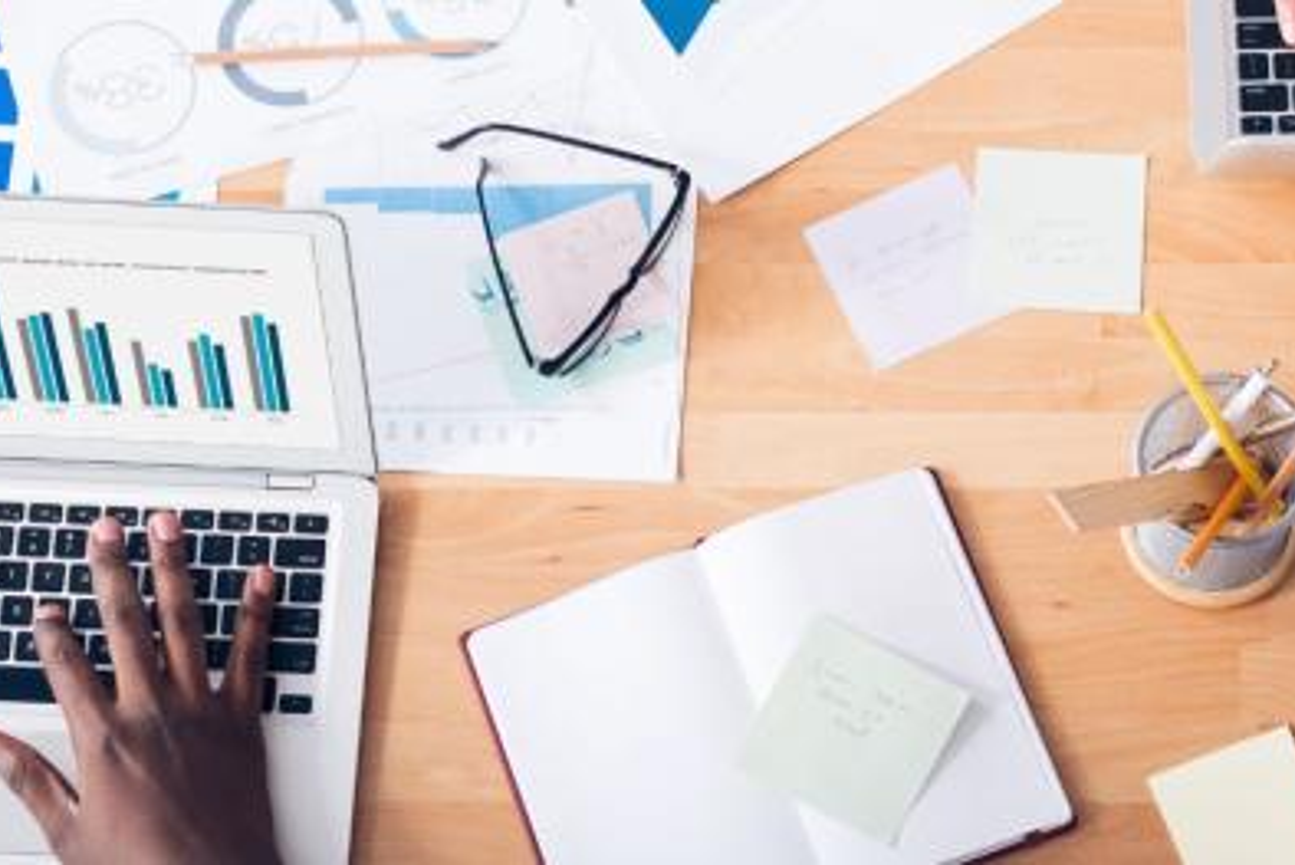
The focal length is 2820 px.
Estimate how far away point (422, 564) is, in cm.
141.1
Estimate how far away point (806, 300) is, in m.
1.433
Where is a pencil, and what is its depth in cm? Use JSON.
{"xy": [340, 50], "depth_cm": 146.5}
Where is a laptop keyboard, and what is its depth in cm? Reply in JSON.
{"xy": [50, 567], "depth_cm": 139.8}
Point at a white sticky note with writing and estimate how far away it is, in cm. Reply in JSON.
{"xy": [852, 728], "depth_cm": 136.5}
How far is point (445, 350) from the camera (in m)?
1.431
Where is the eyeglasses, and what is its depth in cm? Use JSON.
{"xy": [616, 294], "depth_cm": 141.7}
